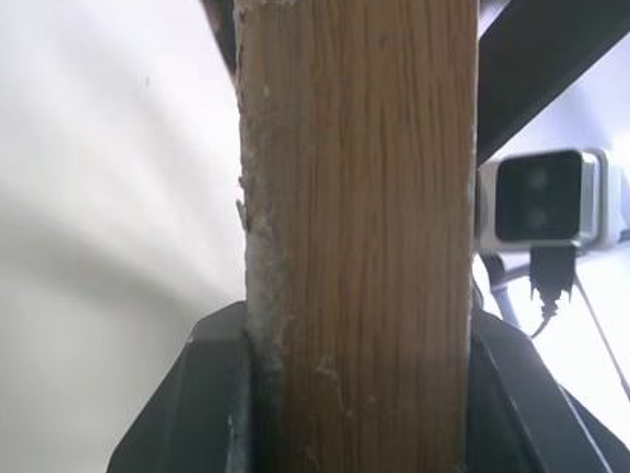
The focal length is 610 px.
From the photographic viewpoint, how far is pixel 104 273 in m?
0.23

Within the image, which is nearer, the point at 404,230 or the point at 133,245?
the point at 404,230

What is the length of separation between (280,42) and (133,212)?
0.22 meters

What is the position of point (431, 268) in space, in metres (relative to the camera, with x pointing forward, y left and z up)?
(0.069, -0.013, -0.004)

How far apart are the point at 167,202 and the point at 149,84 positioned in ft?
0.22

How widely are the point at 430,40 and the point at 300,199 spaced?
0.02 metres

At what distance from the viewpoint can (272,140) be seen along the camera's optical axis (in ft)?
0.23

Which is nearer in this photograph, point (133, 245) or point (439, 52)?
point (439, 52)

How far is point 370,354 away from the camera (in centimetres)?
7.0

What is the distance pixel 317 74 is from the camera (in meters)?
0.07

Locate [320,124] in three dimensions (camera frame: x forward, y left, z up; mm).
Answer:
(69, 0, 13)

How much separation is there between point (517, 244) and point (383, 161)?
0.715 feet

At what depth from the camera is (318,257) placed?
0.07m

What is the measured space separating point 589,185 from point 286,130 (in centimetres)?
22.4

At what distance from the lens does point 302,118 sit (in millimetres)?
69

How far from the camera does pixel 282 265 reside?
0.228 feet

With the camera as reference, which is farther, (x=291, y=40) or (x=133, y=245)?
(x=133, y=245)

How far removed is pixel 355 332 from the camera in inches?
2.75

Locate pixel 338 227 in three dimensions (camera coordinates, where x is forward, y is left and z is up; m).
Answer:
(0.069, -0.003, 0.001)

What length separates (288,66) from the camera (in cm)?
6.9

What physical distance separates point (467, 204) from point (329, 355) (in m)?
0.02
